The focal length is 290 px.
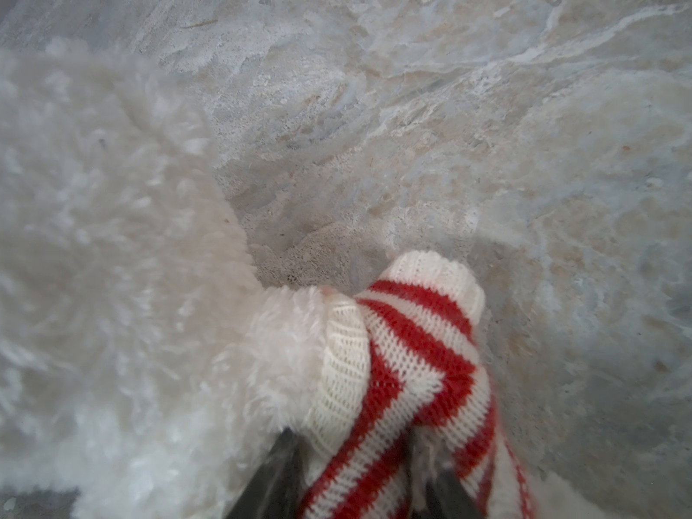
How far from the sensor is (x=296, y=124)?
0.699 ft

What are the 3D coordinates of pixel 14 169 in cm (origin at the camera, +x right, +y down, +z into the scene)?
(-7.0, -1.8, 6.3)

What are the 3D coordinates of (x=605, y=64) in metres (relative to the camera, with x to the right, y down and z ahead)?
(0.147, -0.103, 0.172)

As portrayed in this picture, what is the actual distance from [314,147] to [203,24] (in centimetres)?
18.2

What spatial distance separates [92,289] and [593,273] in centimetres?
19.1

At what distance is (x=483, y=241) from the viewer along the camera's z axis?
15.6 cm

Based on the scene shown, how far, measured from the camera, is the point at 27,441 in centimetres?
6.4

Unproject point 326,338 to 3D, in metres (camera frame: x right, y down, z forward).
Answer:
(-0.006, 0.022, 0.083)

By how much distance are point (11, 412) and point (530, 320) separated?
0.584ft

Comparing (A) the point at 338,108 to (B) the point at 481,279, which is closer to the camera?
(B) the point at 481,279

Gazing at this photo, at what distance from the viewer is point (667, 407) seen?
0.381 ft

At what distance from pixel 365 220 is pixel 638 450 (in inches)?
6.15

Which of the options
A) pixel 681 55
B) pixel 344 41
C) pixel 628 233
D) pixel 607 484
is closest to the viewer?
pixel 607 484

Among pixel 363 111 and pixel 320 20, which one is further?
pixel 320 20

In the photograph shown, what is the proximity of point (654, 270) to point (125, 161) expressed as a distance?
207mm

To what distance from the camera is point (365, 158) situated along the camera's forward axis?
19.0 centimetres

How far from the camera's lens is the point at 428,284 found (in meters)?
0.102

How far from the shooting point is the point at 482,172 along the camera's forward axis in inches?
6.63

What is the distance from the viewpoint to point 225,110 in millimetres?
235

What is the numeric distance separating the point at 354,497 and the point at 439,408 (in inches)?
1.23

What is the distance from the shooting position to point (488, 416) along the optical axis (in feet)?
0.267

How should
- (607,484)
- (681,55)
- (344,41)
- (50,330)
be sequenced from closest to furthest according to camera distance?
(50,330), (607,484), (681,55), (344,41)

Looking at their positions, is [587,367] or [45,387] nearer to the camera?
[45,387]
